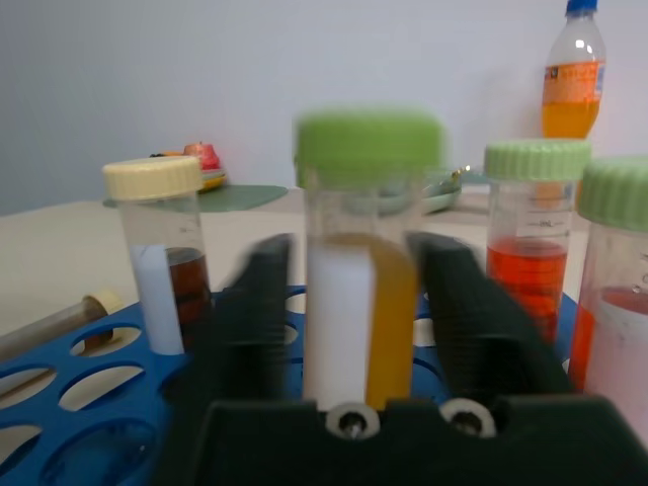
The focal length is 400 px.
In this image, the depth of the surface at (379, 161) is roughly 90 mm.
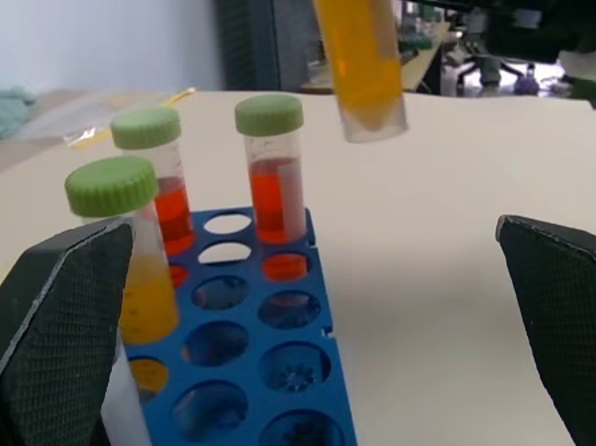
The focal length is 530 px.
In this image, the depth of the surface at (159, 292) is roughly 215 mm.
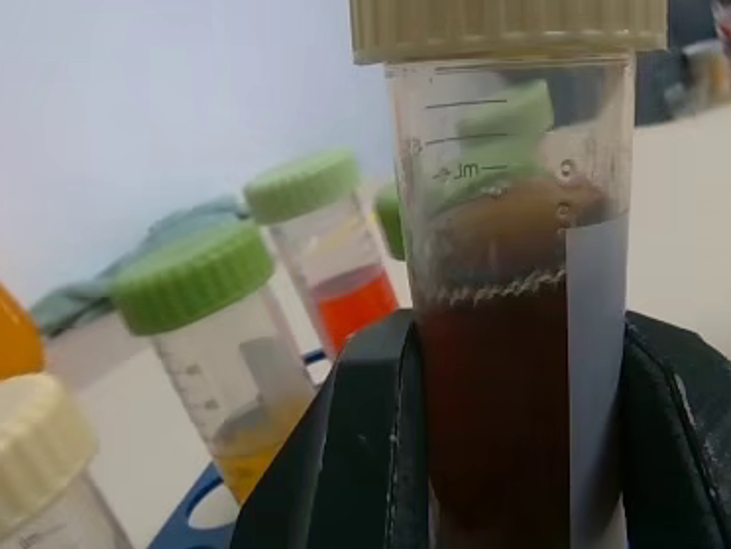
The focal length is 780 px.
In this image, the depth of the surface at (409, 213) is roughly 82 mm.
